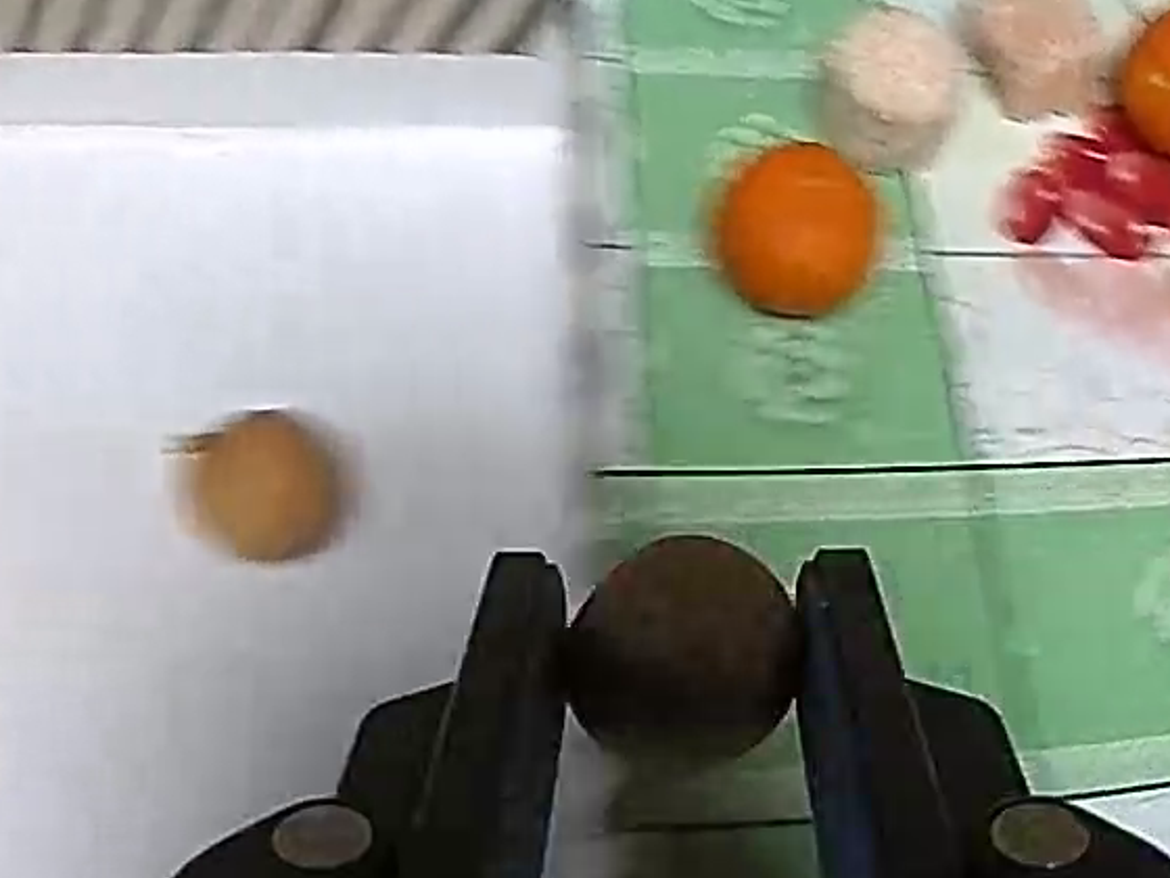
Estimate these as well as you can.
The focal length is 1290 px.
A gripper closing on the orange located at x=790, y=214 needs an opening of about 29 millimeters.
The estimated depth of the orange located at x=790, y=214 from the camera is 220 millimeters.
